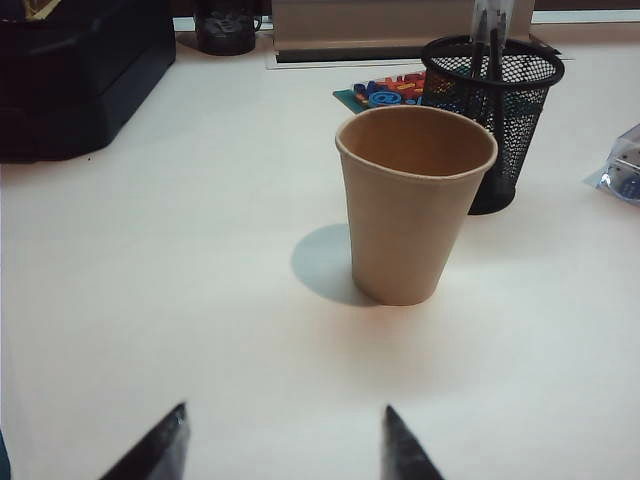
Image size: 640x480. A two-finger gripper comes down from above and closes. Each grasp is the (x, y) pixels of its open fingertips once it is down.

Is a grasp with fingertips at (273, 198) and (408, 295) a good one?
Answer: No

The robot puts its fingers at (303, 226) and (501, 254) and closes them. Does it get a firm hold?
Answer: No

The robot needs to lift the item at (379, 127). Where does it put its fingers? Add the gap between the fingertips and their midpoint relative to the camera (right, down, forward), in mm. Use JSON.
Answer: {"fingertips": [[324, 177], [496, 200]], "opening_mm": 90, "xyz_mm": [41, -28, 239]}

